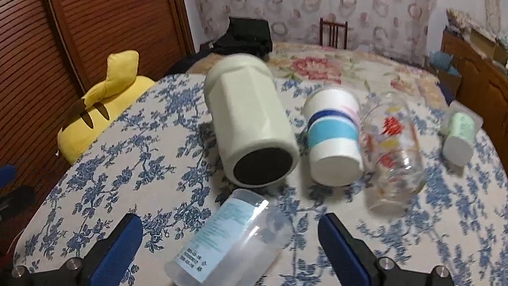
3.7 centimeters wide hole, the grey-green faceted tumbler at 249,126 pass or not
nope
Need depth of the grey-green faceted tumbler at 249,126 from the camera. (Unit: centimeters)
18.8
